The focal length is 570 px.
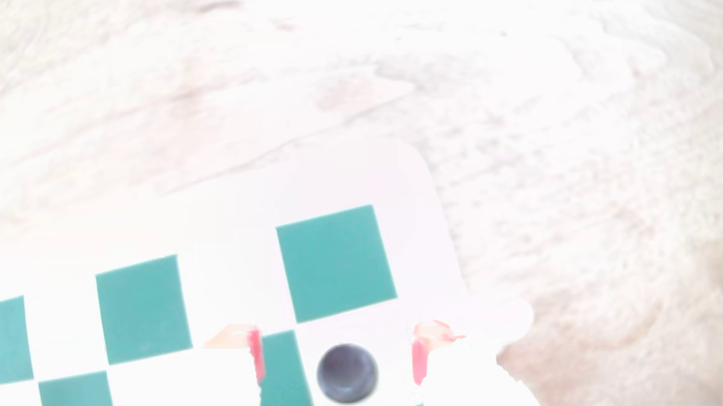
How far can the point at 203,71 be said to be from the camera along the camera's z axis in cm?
22.9

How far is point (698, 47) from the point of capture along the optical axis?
0.240 meters

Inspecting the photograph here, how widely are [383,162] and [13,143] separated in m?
0.177

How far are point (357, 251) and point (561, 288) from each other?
0.255 feet

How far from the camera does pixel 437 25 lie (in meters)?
0.237

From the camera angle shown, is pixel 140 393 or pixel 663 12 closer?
pixel 140 393

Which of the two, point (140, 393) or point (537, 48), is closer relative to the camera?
point (140, 393)

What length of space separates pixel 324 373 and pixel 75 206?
5.00 inches

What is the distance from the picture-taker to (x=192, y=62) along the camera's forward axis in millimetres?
231

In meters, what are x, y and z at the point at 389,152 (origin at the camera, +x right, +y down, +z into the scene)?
(0.011, -0.019, 0.216)

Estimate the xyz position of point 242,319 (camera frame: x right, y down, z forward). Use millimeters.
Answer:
(-42, 41, 194)

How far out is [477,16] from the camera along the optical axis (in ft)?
0.786

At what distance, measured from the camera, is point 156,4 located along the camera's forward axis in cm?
24.4

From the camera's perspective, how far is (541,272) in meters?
0.200

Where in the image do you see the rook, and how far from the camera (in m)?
(347,373), 0.170 m

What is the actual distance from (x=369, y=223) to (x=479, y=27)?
0.105 metres

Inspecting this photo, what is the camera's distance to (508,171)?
0.214 meters
